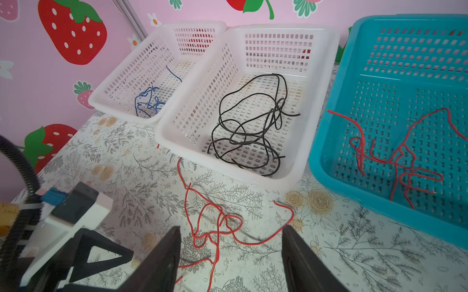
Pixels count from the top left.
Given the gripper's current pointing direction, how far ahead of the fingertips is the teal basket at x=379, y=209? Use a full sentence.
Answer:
Counting only the direction the gripper points, the teal basket at x=379, y=209 is ahead of the jaw tips by 6.2 cm.
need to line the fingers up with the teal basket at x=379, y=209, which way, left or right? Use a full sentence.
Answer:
To line up with the teal basket at x=379, y=209, the gripper must shift right.
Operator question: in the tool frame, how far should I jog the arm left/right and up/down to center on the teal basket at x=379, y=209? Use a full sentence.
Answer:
It's 15.3 cm to the right and 4.6 cm down in the gripper's frame.
